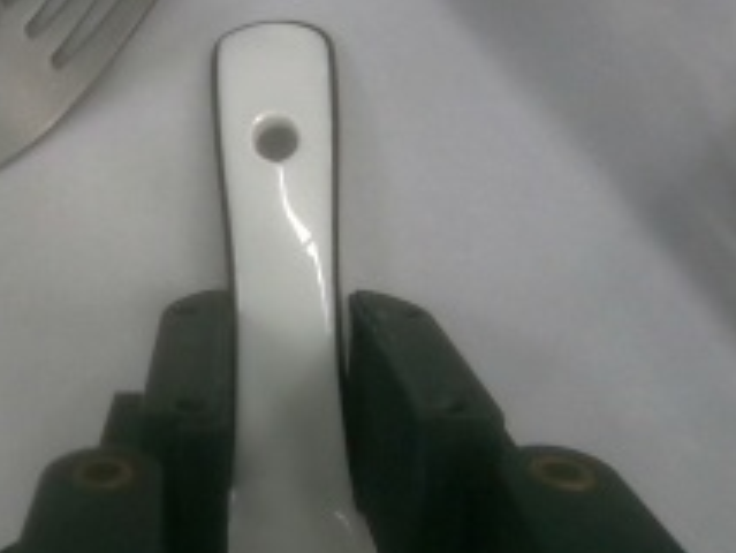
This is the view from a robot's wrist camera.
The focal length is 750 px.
Would the surface at column 485, row 506 be farther from the viewpoint than the surface at column 727, row 63? Reply YES or NO.
NO
Can you tell how far the surface at column 423, row 295 is from the camera? A rough figure will do. Tell me briefly.
12 cm or so.
Which is further into the scene, the surface at column 184, row 413 or the surface at column 19, row 468? Answer in a sentence.
The surface at column 19, row 468 is further.
